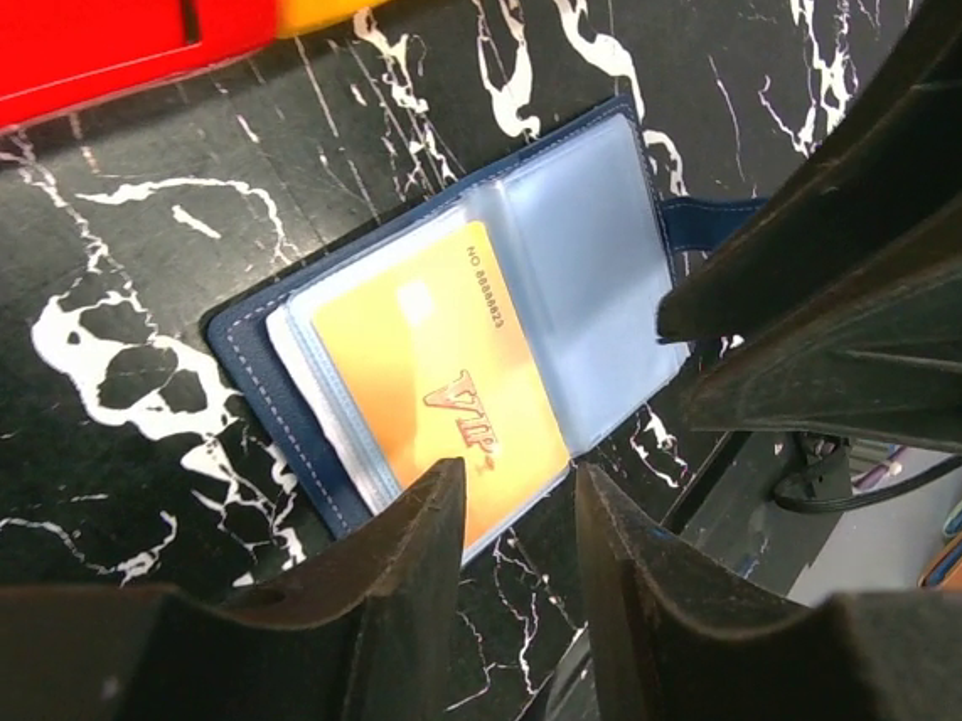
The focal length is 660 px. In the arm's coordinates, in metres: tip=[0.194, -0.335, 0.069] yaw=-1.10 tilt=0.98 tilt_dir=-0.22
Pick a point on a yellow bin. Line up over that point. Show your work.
Yellow bin: pixel (312, 16)
Going straight down, the gripper lands at: (410, 441)
Error right in the image ≈ -0.037 m
Error up in the image ≈ 0.092 m
Image right, in the arm's axes = (cos(yaw), sin(yaw)) = (cos(-1.10), sin(-1.10)) = (0.454, -0.891)
Image up, in the arm's axes = (-sin(yaw), cos(yaw)) = (0.891, 0.454)
Move = error right × image right + error up × image up = -0.037 × (0.454, -0.891) + 0.092 × (0.891, 0.454) = (0.065, 0.075) m
Target = tip + move = (0.194, -0.335) + (0.065, 0.075) = (0.259, -0.260) m
Distance to move = √(0.065² + 0.075²) = 0.099 m
Lined up already (within 0.02 m)? 0.099 ≥ 0.02, so no
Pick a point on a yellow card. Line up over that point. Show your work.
Yellow card: pixel (428, 349)
Going straight down, the gripper lands at: (410, 441)
Error right in the image ≈ 0.006 m
Error up in the image ≈ 0.025 m
Image right, in the arm's axes = (cos(yaw), sin(yaw)) = (cos(-1.10), sin(-1.10)) = (0.454, -0.891)
Image up, in the arm's axes = (-sin(yaw), cos(yaw)) = (0.891, 0.454)
Move = error right × image right + error up × image up = 0.006 × (0.454, -0.891) + 0.025 × (0.891, 0.454) = (0.025, 0.006) m
Target = tip + move = (0.194, -0.335) + (0.025, 0.006) = (0.219, -0.329) m
Distance to move = √(0.025² + 0.006²) = 0.026 m
Lined up already (within 0.02 m)? 0.026 ≥ 0.02, so no
